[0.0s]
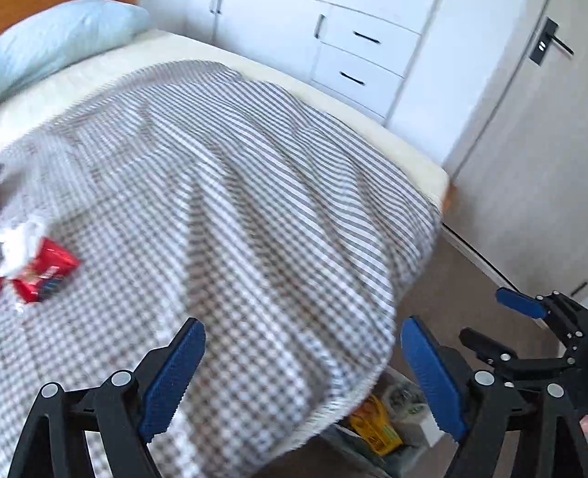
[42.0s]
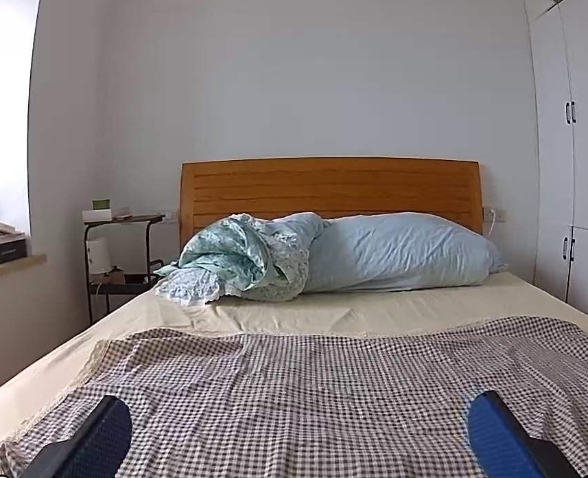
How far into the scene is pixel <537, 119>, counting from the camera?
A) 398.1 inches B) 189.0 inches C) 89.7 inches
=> C
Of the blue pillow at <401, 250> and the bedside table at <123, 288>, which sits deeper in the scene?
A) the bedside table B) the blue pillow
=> A
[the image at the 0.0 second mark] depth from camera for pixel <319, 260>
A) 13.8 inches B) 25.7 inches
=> A
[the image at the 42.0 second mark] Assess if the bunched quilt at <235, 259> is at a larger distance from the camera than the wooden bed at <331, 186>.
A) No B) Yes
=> A
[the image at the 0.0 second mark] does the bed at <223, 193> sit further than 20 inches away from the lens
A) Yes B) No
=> B
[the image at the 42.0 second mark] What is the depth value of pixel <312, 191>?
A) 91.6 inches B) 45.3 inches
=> A
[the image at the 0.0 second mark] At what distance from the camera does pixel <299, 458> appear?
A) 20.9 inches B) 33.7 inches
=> A
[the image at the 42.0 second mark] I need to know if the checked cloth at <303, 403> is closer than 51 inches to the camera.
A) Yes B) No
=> A
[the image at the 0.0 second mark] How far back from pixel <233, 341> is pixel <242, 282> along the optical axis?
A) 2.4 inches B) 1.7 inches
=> B
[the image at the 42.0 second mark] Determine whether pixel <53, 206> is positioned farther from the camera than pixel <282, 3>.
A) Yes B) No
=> B
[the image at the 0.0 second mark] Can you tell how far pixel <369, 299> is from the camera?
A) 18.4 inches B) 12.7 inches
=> B
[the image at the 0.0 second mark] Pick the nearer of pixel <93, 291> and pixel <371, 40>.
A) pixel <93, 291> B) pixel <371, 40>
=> A
